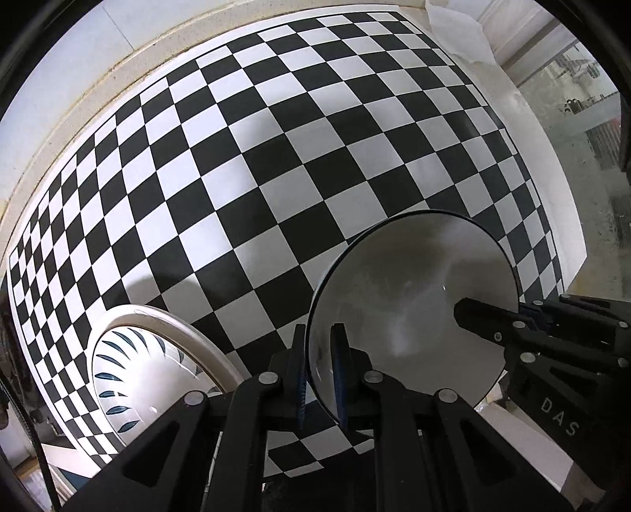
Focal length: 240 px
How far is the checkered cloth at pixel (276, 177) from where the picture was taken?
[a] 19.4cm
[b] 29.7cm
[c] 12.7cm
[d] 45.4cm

a

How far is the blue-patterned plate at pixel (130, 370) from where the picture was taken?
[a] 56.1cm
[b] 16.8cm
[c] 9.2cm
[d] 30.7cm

b

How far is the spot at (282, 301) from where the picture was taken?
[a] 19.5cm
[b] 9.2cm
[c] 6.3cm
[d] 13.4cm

a

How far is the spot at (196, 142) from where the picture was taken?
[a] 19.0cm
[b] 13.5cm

a

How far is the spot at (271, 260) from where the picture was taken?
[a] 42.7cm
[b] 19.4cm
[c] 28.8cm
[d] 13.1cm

b

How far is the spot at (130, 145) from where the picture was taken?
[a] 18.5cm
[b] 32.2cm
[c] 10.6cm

a

